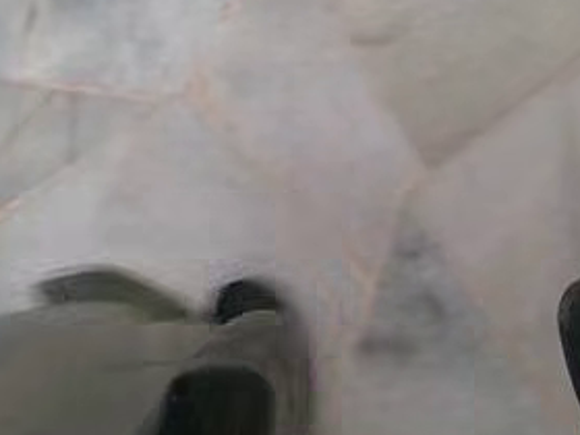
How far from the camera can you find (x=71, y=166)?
0.630 metres

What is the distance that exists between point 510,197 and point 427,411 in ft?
0.564

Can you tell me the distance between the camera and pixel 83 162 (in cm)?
62.9

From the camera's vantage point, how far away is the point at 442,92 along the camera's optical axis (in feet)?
2.013

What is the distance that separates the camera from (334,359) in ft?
2.033

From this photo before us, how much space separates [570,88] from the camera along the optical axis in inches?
23.97

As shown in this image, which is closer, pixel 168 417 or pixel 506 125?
pixel 168 417

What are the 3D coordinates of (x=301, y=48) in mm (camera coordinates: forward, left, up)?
(618, -9, 122)

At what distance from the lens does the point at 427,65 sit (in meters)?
0.614

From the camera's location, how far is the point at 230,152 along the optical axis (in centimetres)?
62.2

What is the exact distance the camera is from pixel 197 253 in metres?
0.625

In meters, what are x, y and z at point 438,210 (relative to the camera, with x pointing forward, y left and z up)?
(0.615, -0.110, 0.005)

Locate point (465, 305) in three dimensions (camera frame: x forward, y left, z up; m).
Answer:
(0.614, -0.131, -0.067)

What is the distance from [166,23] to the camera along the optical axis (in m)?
0.624

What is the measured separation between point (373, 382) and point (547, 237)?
170 mm

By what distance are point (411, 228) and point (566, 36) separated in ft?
0.593

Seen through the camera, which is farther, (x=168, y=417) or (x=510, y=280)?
(x=510, y=280)

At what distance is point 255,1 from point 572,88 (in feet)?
0.789

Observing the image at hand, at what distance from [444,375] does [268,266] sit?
15.6 cm
